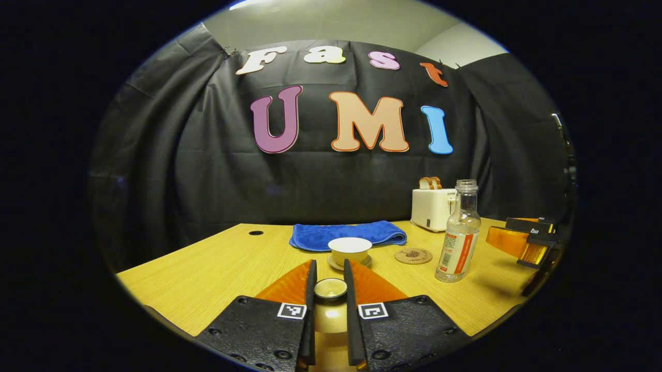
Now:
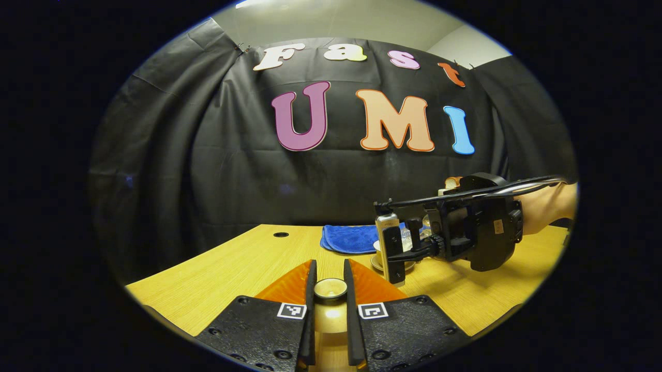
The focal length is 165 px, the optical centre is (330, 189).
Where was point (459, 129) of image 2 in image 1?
[437, 129]
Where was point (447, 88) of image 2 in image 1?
[427, 88]
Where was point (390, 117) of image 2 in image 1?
[363, 118]
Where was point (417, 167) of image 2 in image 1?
[390, 168]
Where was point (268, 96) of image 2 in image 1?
[247, 100]
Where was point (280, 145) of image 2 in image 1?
[257, 147]
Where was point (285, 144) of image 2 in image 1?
[262, 147]
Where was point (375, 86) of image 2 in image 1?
[350, 88]
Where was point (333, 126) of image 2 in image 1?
[306, 129]
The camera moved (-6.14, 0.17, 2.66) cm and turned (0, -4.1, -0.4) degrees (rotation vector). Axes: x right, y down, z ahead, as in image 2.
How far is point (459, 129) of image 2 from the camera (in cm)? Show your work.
Match in image 1: (437, 129)
Lens distortion: too large to triangulate
Depth ≈ 59.9 cm
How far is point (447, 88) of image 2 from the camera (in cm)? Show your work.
Match in image 1: (427, 88)
Lens distortion: too large to triangulate
Depth ≈ 58.9 cm
